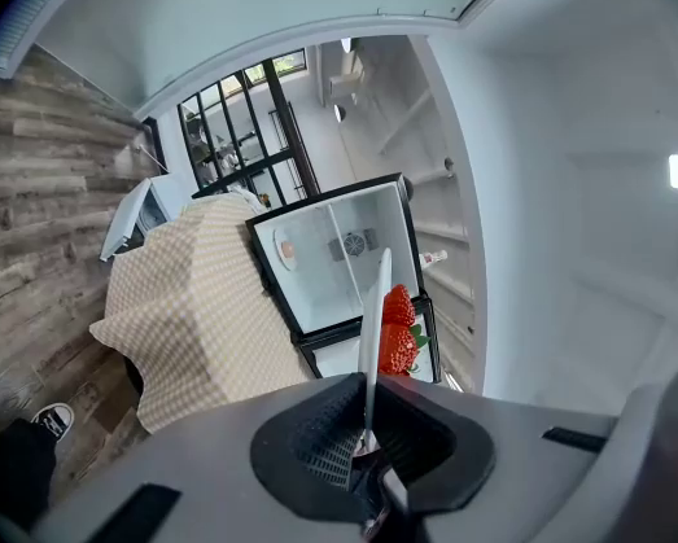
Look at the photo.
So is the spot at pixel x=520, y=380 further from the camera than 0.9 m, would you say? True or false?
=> true
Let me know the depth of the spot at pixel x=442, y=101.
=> 1.13 m
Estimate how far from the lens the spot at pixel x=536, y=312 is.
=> 1.57 m
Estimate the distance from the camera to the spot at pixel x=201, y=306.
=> 0.33 m
